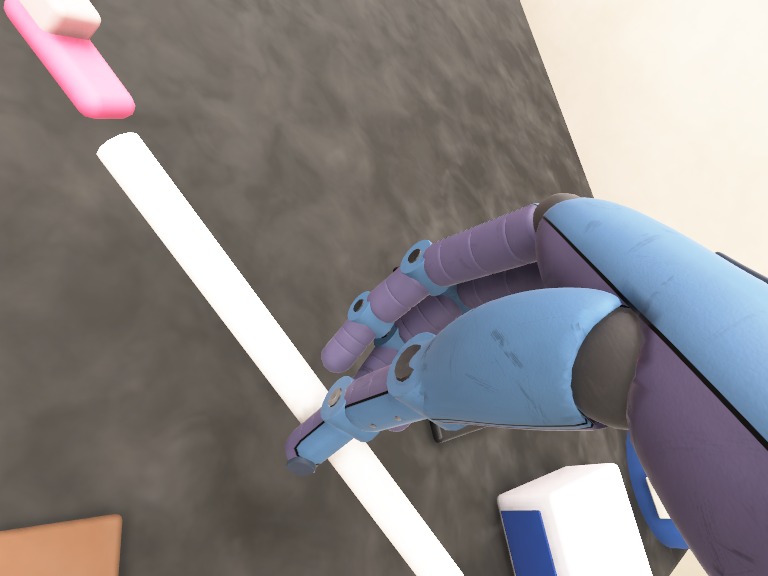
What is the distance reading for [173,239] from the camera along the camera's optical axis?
16.6cm

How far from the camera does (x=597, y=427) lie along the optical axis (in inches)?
3.50

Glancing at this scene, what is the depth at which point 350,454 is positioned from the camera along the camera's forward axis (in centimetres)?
18.0

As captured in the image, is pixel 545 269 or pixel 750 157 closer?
pixel 545 269

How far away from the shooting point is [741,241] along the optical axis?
115.8cm

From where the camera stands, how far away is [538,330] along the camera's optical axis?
88 mm

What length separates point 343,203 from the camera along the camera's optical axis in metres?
0.341

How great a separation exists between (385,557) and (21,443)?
0.623 feet

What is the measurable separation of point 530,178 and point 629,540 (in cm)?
40.3

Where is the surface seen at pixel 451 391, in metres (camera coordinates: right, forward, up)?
(0.016, 0.108, -0.024)

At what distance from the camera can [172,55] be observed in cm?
28.5

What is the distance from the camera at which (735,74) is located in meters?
1.169

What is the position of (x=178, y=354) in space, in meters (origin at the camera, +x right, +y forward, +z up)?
(-0.101, 0.227, -0.033)

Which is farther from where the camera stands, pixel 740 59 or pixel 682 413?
pixel 740 59

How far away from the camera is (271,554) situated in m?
0.224

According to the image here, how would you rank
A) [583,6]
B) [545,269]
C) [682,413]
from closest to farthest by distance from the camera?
[682,413] → [545,269] → [583,6]

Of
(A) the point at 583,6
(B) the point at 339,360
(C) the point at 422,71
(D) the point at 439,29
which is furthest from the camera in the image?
(A) the point at 583,6

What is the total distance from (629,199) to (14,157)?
1.454m

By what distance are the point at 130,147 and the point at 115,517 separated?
0.144 m

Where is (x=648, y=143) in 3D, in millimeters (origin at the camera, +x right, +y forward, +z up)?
(750, 1313, 410)

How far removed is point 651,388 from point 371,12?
19.27 inches

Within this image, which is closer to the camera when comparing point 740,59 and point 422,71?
point 422,71

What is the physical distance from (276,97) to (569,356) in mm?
311
